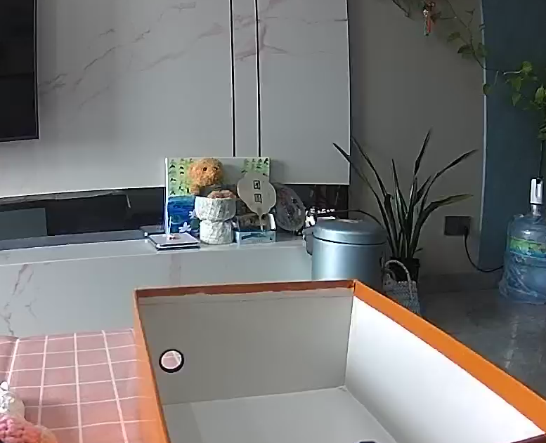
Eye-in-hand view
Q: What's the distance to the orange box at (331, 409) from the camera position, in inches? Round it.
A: It's roughly 19in from the lens.
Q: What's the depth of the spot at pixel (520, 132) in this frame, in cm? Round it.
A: That's 249cm.
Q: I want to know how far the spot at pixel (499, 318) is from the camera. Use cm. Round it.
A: About 209cm.
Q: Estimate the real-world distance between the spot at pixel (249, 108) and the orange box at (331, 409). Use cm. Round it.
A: 163cm or so.
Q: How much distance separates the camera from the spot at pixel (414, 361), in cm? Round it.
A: The spot at pixel (414, 361) sits about 40cm away.
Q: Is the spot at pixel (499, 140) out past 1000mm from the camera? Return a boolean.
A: True
